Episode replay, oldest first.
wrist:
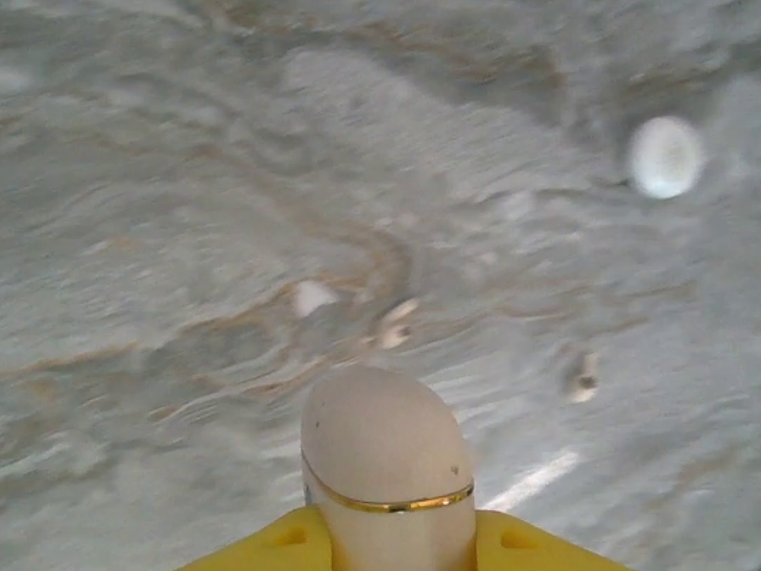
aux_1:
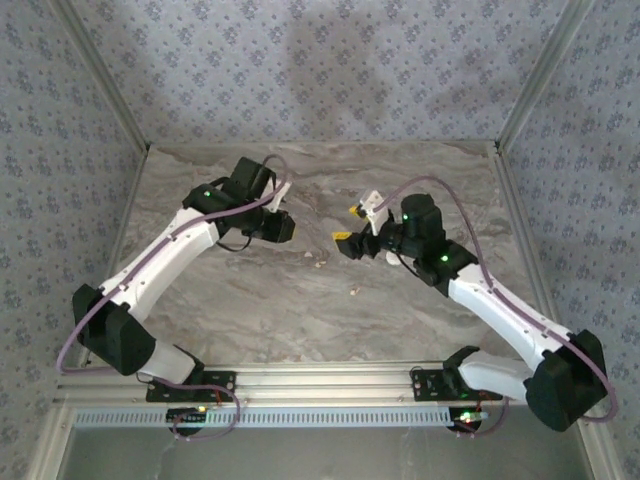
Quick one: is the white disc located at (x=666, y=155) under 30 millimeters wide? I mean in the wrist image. no
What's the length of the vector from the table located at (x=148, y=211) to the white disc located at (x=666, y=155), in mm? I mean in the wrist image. 296
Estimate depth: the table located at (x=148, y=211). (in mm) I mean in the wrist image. 270
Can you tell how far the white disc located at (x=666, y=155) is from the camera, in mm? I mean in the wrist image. 333
